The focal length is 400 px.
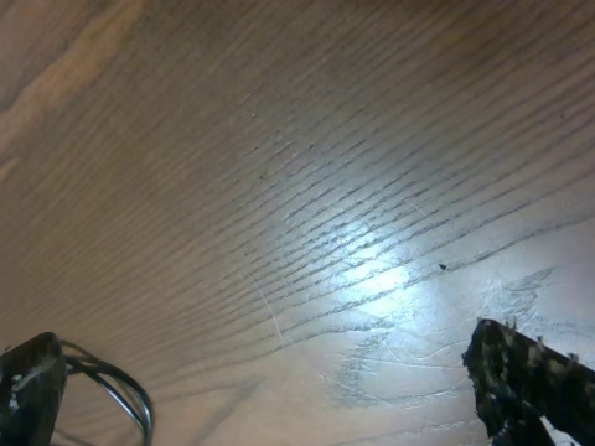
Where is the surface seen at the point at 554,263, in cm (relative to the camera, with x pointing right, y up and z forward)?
(10.6, -1.7, 17.8)

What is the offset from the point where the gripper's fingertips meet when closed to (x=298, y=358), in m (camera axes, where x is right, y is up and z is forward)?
(0.010, -0.041, 0.130)

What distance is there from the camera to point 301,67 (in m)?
0.159

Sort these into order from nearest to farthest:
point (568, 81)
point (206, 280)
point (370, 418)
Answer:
point (568, 81) → point (206, 280) → point (370, 418)

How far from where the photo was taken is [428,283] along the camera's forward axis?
0.191 metres

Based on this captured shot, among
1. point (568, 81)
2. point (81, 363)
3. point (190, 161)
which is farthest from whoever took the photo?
point (81, 363)

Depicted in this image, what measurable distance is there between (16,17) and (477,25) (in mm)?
190

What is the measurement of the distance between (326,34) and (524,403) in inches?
5.17

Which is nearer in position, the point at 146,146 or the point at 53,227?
the point at 146,146

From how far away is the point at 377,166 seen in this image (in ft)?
0.562

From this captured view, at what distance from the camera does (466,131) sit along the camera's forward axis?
16.0 cm

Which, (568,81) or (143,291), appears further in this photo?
(143,291)

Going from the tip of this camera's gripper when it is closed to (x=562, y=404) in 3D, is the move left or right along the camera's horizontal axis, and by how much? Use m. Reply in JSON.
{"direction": "right", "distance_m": 0.054}

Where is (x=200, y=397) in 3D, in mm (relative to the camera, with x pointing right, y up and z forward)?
(-63, -112, 253)

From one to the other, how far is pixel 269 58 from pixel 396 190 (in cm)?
7.5

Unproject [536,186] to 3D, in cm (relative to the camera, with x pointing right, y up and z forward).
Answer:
(9.2, 1.4, 16.5)

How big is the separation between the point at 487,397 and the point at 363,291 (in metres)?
0.107

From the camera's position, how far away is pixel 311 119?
0.547 ft

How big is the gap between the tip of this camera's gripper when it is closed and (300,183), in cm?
10.0

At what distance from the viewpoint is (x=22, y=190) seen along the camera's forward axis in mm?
206

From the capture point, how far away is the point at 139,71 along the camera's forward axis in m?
0.168

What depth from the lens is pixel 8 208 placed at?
0.213 meters

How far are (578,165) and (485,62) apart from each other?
5.3 centimetres

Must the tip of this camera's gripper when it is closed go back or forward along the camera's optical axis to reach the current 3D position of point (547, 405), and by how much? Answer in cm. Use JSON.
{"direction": "back", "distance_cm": 1.9}

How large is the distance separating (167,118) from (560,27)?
15.0 cm

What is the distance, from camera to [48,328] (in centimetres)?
25.1

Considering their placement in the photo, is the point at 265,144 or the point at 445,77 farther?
the point at 265,144
